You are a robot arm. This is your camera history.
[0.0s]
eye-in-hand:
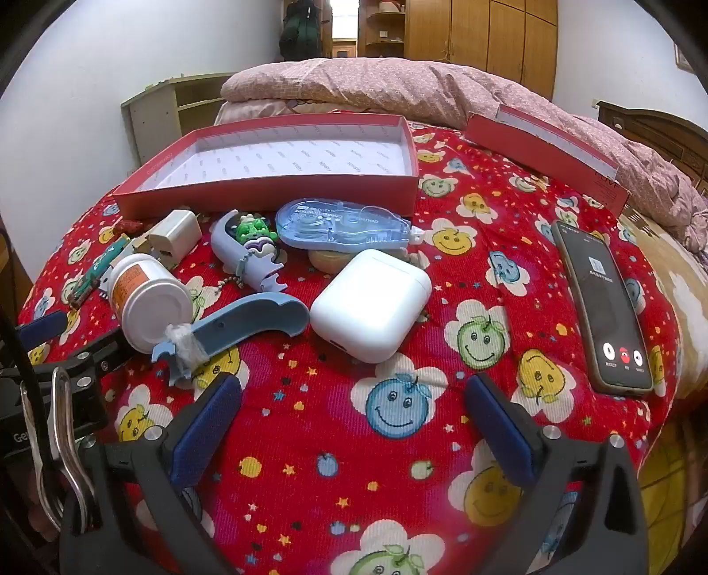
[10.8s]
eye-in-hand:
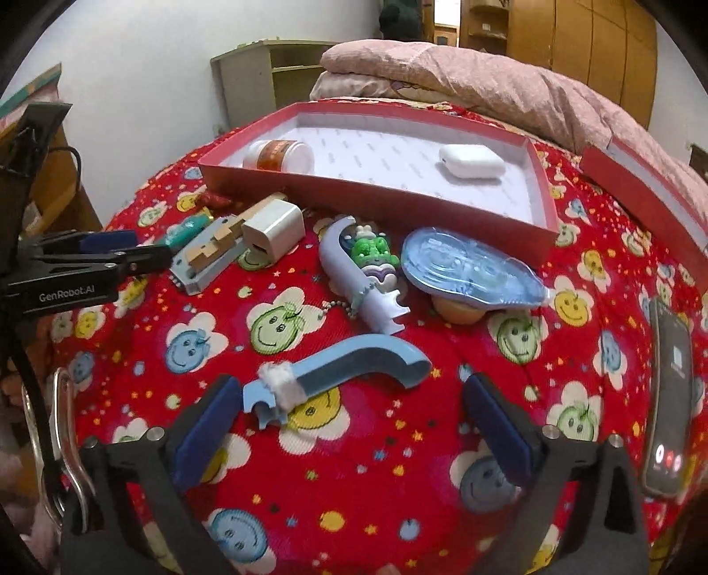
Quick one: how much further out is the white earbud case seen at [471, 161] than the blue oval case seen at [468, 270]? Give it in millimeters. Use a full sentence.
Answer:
The distance from the camera to the white earbud case seen at [471, 161] minus the distance to the blue oval case seen at [468, 270] comes out to 67 mm.
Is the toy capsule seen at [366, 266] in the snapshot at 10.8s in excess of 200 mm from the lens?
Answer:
no
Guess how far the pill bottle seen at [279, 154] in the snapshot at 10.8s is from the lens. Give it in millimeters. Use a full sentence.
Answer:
The picture puts the pill bottle seen at [279, 154] in the snapshot at 10.8s at a depth of 165 mm.
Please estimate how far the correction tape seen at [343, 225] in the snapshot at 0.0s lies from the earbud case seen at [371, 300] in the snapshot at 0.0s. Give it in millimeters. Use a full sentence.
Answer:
A string stretched from the correction tape seen at [343, 225] in the snapshot at 0.0s to the earbud case seen at [371, 300] in the snapshot at 0.0s would measure 52 mm.
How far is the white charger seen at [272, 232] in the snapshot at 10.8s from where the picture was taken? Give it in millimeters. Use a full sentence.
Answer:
Along the camera's viewing axis, the white charger seen at [272, 232] in the snapshot at 10.8s is 142 mm out.
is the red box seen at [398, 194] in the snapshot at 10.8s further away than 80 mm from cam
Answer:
yes
